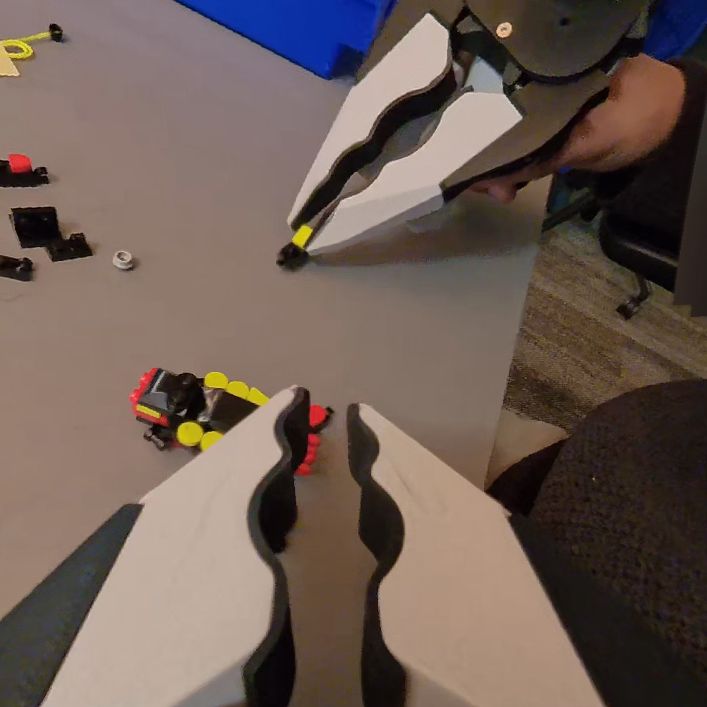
The surface at [157, 292] and the surface at [466, 119] are 0.146 m apart.
Judging by eye, the surface at [77, 303] is 0.225 m from the camera.
From the camera's viewpoint, the farther of the surface at [164, 492] and the surface at [523, 123] is the surface at [523, 123].
The estimated depth of the surface at [16, 677] from the camera is 0.061 m.
Measured from the camera, the surface at [297, 75] is 0.400 m away.
The photo places the surface at [157, 292] at a depth of 0.243 m.
distance from the surface at [16, 677] to the surface at [523, 123] is roughly 0.252 m
The surface at [466, 119] appears at a camera distance of 0.257 m.
